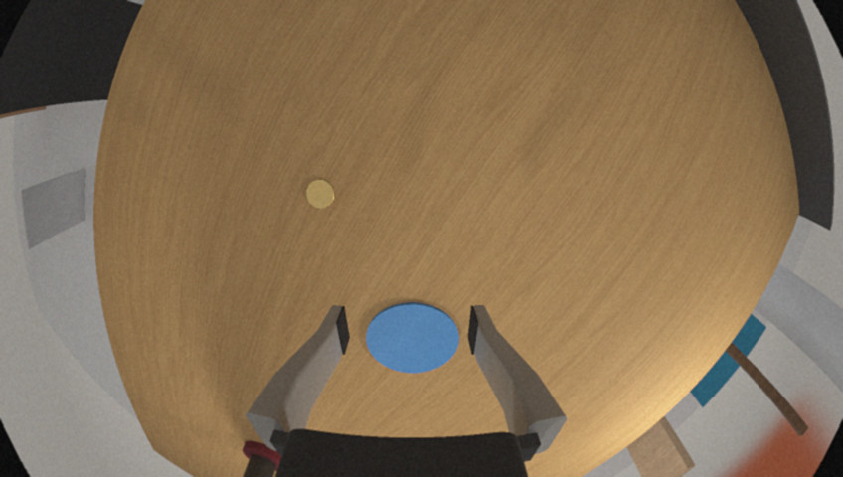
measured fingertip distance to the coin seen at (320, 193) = 12 cm.
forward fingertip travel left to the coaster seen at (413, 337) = 8 cm.
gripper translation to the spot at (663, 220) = Right by 26 cm, up by 4 cm, forward by 8 cm.
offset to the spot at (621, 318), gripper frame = Right by 24 cm, down by 8 cm, forward by 8 cm.
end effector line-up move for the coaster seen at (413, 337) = Right by 0 cm, down by 8 cm.
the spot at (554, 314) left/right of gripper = Right.
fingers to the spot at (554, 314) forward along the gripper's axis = 8 cm.
